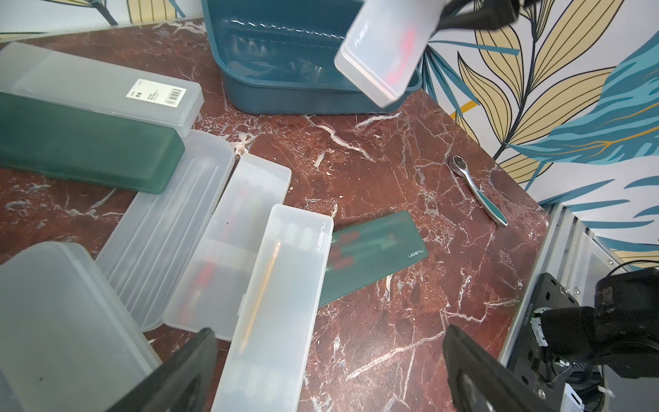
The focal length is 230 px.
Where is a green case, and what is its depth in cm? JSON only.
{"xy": [62, 142], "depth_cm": 23.0}
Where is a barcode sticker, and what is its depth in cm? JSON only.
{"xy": [147, 90], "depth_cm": 28.0}
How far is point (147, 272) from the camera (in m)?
0.234
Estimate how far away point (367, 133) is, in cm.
42.8
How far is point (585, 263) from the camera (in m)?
0.451
